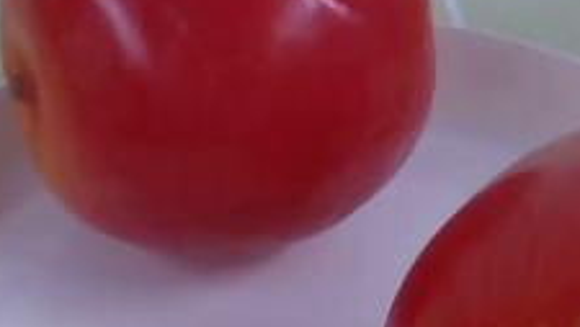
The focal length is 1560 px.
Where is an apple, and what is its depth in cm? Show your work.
Position in the image: (217, 6)
Edges: (2, 53), (428, 14)
Apparent size = sqrt((428 - 2)**2 + (53 - 14)**2) = 428 px
Actual size ~ 7.2 cm
Distance = focal length * actual size / apparent size = 1560 * 7.2 / 428 = 26.2 cm
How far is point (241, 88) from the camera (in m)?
0.248
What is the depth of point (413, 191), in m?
0.322
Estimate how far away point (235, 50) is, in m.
0.246
